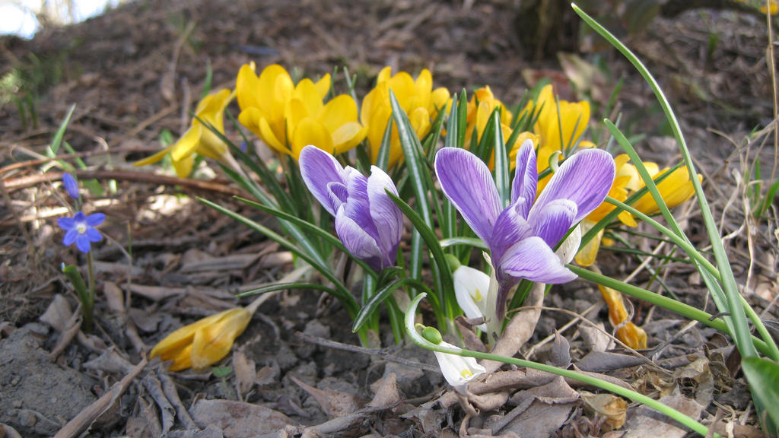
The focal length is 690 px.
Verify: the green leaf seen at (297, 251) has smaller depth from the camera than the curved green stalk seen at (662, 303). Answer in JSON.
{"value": false}
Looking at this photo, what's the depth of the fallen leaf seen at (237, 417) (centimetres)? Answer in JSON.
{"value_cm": 28.4}
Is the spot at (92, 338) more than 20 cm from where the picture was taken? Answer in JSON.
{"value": true}
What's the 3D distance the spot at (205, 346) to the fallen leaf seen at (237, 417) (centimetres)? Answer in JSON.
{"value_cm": 4.3}
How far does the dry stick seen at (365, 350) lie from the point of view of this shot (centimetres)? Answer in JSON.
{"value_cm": 28.2}
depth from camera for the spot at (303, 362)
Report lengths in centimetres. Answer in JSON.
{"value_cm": 32.8}
